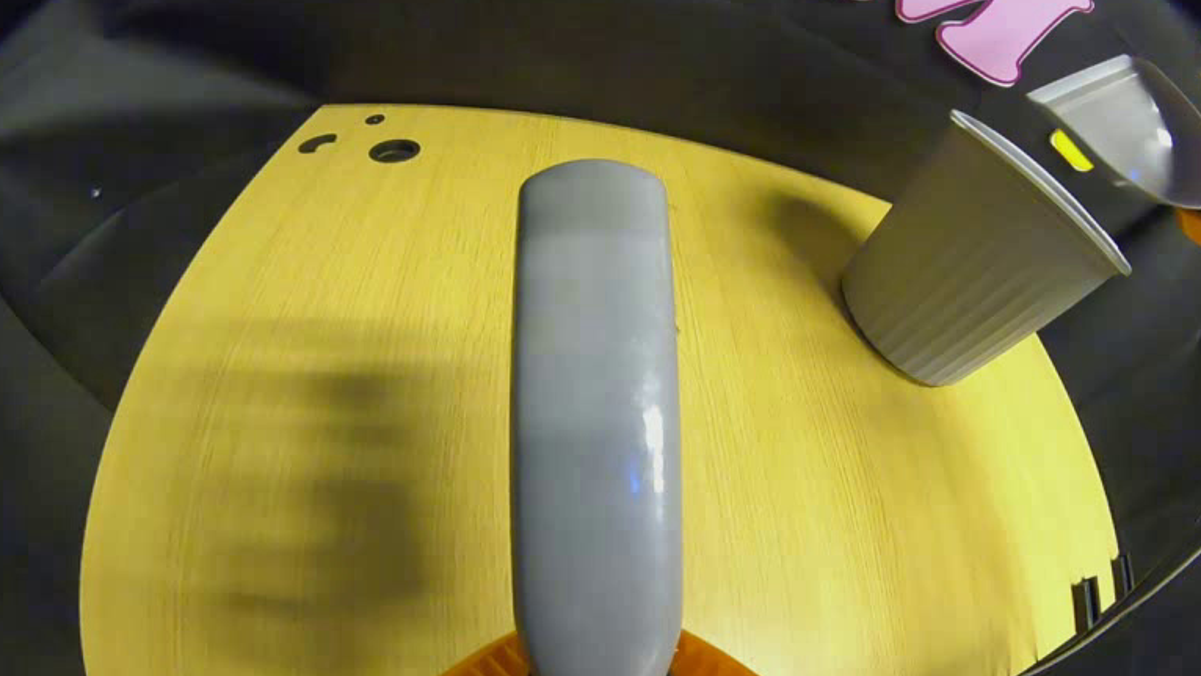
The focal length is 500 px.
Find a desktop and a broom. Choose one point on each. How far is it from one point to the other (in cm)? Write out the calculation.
Desktop: pixel (855, 535), depth ≈ 32.3 cm
Broom: pixel (596, 424), depth ≈ 11.2 cm
Offset across the image ≈ 21.4 cm
Depth offset = 32.3 − 11.2 = 21.1 cm
Straight-line distance = √(offset across the image² + depth offset²) = √(21.4² + 21.1²) = 30.1 cm
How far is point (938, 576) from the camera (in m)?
0.32
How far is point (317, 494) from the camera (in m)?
0.25
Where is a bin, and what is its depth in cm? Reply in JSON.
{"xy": [972, 275], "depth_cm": 31.9}
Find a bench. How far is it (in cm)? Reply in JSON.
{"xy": [276, 457], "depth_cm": 25.6}
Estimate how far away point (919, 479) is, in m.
0.37
